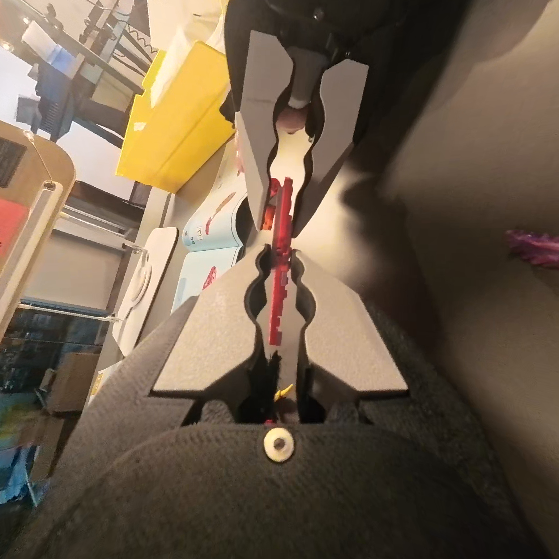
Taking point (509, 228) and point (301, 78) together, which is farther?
point (301, 78)

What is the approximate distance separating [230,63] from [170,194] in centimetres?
46.0

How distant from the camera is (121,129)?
2430 mm

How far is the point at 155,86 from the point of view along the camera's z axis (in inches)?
15.56

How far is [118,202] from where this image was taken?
8.530 ft

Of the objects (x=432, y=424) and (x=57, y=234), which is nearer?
(x=432, y=424)

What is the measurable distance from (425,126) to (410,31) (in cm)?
10.2

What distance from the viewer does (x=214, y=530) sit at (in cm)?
4.1

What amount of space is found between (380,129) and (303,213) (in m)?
0.102

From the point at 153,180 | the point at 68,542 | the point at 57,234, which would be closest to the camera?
the point at 68,542

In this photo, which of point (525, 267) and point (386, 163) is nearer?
point (525, 267)

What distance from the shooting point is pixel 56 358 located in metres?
3.683

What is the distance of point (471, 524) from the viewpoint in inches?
1.61

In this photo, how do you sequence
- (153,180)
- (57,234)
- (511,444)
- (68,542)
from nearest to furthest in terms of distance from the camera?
(68,542) < (511,444) < (153,180) < (57,234)

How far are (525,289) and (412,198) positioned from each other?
7.5 centimetres

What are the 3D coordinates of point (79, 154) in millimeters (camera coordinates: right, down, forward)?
(-3107, -1955, 3887)

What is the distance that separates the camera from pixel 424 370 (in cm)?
6.9

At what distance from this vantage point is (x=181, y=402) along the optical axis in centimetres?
6.2

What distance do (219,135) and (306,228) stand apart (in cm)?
27.7

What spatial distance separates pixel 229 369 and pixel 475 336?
0.108 metres

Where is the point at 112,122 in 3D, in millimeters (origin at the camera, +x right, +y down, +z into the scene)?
(-1560, -1468, 2324)

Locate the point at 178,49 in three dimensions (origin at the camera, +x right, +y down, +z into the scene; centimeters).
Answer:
(-14.6, -33.3, 35.6)

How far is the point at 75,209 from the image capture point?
12.142 ft
